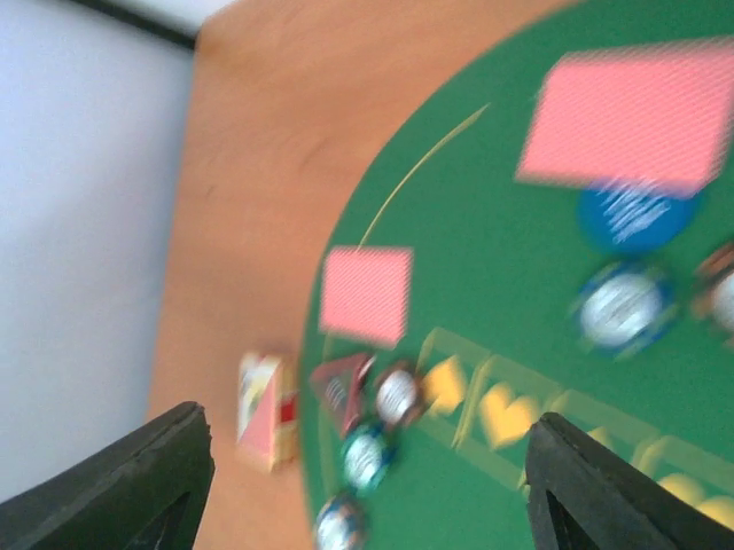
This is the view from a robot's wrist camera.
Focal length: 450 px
(1) Camera distance of pixel (684, 25) in millimeters?
Solution: roughly 202 millimeters
(2) Compare the depth of pixel (332, 173) and pixel (465, 366). Which is farther?
Solution: pixel (332, 173)
(3) How far do you reckon pixel (494, 20) is from pixel (684, 25) in millimeters?
Solution: roughly 108 millimeters
(4) in the picture how much farther away pixel (102, 258) is than pixel (281, 409)
Report lengths in millimeters.
Solution: roughly 241 millimeters
(5) how about pixel (494, 20), is it farther than 160 millimeters from the camera
(yes/no)
Solution: yes
(6) I'd like the distance from the camera to pixel (243, 322). Report lengths in millimeters.
Solution: roughly 478 millimeters
(7) Determine the distance from pixel (243, 322) to pixel (102, 258). Report lengths in millimeters.
Solution: roughly 299 millimeters
